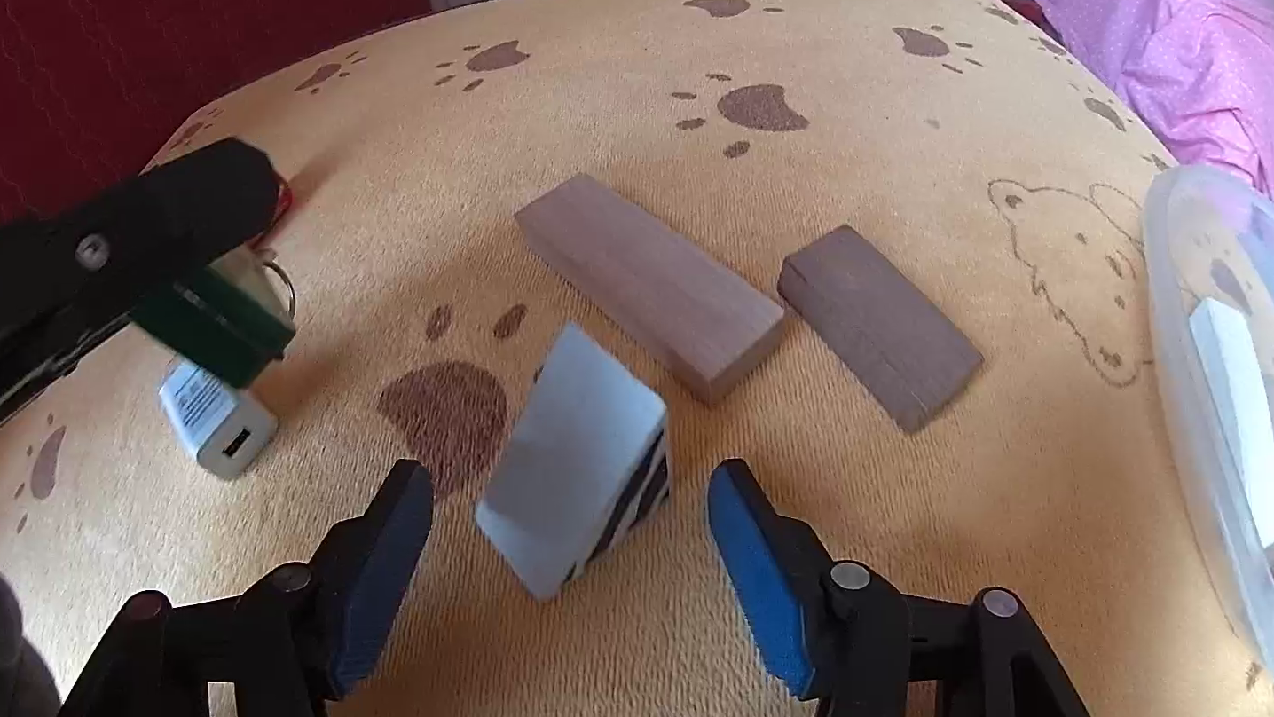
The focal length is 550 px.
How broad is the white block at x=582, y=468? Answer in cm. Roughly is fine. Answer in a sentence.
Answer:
The width across the white block at x=582, y=468 works out to 3 centimetres.
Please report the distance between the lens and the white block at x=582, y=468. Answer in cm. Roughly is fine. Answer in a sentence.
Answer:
As far as I can tell, the white block at x=582, y=468 is 11 centimetres from the camera.
